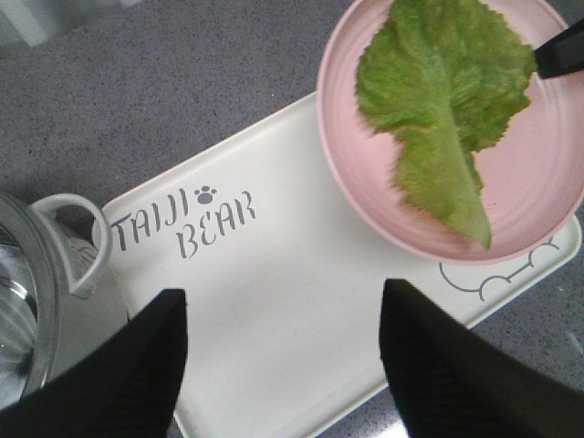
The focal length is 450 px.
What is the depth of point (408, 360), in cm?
10.0
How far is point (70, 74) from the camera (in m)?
0.501
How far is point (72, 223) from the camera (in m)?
0.427
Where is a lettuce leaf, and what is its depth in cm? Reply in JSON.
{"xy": [444, 70], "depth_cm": 30.9}
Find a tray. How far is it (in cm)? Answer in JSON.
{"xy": [250, 227], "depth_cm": 41.4}
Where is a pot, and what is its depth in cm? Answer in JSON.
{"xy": [61, 305], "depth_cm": 26.9}
